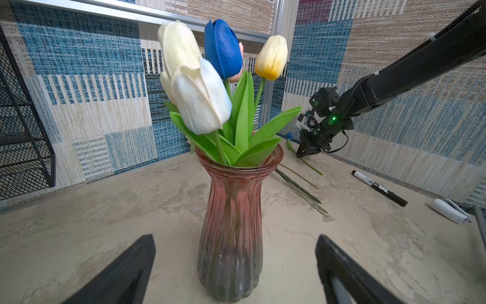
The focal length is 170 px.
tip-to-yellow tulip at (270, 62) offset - 1.6 inches to the right / 3.2 inches up / 5.7 inches forward.
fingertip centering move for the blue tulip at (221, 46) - 0.4 inches to the left / 3.7 inches up.
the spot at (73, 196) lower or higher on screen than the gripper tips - Higher.
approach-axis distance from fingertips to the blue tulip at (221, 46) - 3.5 inches.
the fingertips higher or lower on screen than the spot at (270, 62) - Lower.
